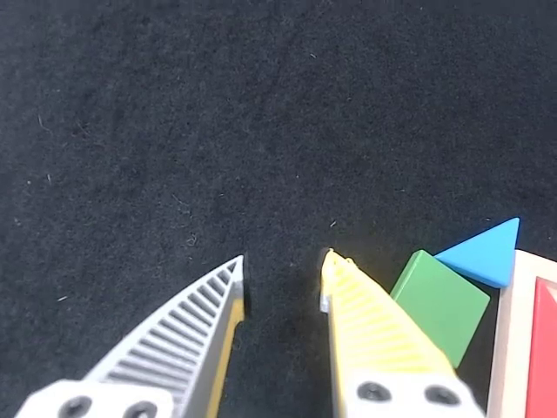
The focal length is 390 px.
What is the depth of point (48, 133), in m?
0.176
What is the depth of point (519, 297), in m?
0.171
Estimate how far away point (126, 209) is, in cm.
16.9
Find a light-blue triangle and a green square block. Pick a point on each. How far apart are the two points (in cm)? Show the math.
Light-blue triangle: pixel (483, 252), depth ~ 17.6 cm
Green square block: pixel (439, 300), depth ~ 16.2 cm
Offset across the image ~ 3.1 cm
Depth offset = 17.6 - 16.2 = 1.4 cm
Straight-line distance = sqrt(offset across the image**2 + depth offset**2) = sqrt(3.1**2 + 1.4**2) = 3.4 cm
